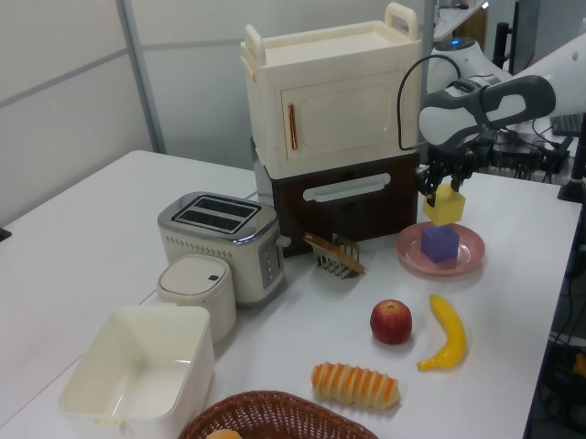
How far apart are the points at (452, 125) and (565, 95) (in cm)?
18.2
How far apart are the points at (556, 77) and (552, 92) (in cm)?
2.0
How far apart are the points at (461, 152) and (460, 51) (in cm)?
21.6
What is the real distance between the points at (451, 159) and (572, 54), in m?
0.38
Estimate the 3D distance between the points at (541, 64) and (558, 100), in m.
0.06
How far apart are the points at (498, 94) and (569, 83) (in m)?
0.10
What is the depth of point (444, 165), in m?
1.13
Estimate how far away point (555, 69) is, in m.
0.74
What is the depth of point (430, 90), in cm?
101.8
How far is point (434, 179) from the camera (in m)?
1.16
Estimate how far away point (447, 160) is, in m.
1.10
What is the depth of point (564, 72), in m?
0.73
